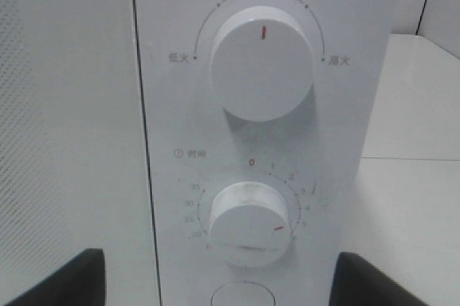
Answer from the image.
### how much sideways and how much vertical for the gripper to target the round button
Right 0.5 in and down 2.8 in.

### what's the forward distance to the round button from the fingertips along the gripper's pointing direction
3.1 in.

